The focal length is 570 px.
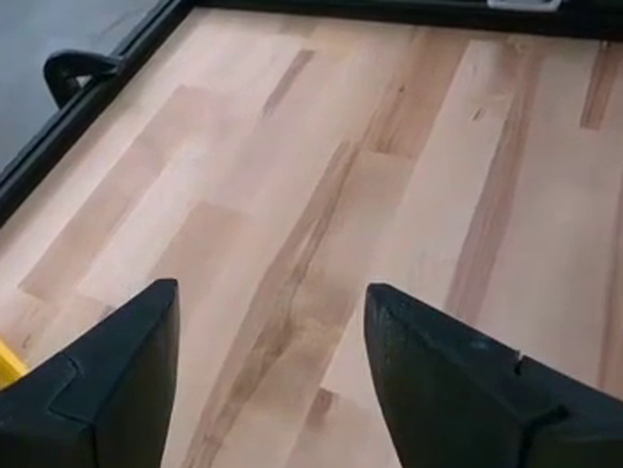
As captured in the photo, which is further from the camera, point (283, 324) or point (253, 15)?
point (253, 15)

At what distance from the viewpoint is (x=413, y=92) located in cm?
49.2

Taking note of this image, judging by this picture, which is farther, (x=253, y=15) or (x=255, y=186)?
(x=253, y=15)

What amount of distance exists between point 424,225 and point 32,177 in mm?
320

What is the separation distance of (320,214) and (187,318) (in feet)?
0.39

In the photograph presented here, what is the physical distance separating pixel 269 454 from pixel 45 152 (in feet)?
1.07

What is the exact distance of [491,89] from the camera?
0.48 metres

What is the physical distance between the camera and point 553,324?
34.3 cm

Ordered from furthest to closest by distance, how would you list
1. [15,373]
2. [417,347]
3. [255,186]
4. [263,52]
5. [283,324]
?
1. [263,52]
2. [255,186]
3. [283,324]
4. [15,373]
5. [417,347]

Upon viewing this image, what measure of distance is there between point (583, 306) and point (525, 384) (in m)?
0.30

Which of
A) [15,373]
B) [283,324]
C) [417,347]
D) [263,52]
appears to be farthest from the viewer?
[263,52]

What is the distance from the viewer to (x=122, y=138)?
0.50m

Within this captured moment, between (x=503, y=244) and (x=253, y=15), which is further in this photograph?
(x=253, y=15)

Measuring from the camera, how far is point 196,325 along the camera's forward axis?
36.1cm

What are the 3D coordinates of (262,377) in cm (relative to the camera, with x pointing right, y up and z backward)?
(-3.0, -8.3, -33.5)

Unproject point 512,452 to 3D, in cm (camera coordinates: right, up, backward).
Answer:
(2.1, -2.3, -6.6)

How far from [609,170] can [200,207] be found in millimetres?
283

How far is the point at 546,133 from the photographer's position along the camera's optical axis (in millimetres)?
445

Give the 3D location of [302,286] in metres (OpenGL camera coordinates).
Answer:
(-0.007, -0.034, -0.374)

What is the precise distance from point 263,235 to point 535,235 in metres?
0.17

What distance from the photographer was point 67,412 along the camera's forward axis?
0.06m

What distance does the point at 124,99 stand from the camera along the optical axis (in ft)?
1.76

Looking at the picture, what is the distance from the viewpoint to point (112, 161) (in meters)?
0.48
